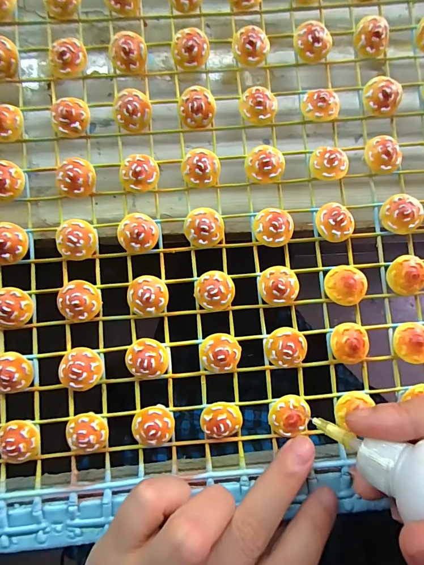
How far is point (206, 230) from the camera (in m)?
0.159
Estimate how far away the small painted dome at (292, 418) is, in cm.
15.4
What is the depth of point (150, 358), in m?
0.152
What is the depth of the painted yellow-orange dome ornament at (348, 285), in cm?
16.3
